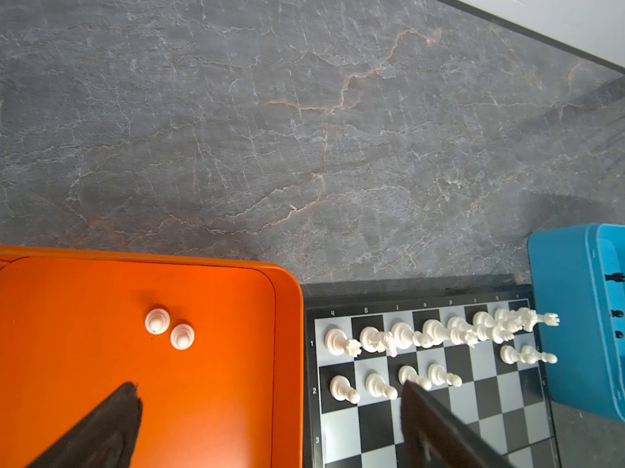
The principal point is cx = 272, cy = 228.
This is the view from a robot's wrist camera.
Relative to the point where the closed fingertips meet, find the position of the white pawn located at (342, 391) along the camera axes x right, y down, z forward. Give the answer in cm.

(5.2, 5.5, 10.9)

